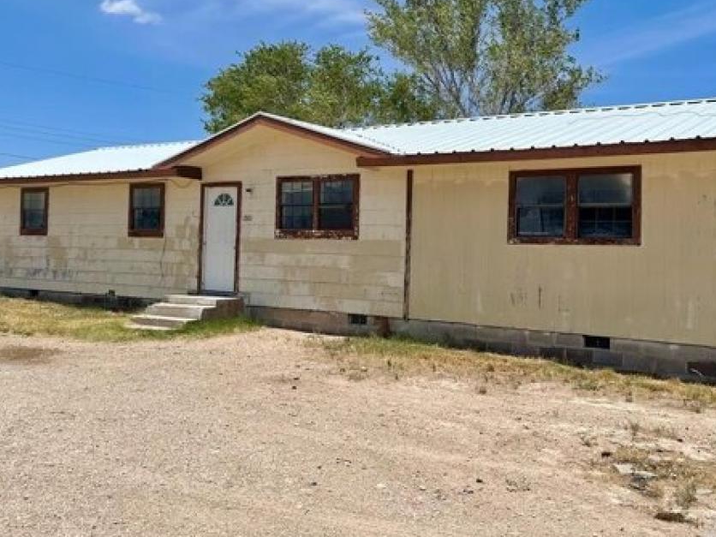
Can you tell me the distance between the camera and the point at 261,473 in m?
5.27

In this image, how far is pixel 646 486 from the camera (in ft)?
17.0

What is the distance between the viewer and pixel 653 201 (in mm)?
9758

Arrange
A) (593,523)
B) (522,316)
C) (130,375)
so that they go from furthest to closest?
(522,316)
(130,375)
(593,523)

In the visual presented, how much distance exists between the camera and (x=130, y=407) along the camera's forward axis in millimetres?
7159

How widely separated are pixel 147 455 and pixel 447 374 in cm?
452

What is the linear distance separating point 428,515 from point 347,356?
5875 millimetres

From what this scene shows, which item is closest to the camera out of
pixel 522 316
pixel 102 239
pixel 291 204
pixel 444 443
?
pixel 444 443

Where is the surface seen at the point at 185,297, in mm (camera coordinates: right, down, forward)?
(-3154, 524, 14041)

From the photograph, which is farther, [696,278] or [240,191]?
[240,191]

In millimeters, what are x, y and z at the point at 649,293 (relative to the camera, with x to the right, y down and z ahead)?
(3800, 321, 9843)

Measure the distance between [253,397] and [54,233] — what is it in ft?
38.0

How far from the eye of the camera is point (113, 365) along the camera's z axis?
951 cm

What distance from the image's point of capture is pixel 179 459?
18.1 feet

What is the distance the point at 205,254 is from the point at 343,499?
10.6m

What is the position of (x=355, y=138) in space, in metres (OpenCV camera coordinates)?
(-0.03, -2.20, 12.71)

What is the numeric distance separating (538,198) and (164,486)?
7.36 metres

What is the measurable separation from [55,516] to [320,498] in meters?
1.52

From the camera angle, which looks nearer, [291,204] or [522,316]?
[522,316]

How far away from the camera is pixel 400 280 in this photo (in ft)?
40.0

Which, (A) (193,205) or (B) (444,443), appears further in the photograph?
(A) (193,205)

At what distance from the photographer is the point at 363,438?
20.4 feet

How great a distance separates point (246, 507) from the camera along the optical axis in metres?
4.59
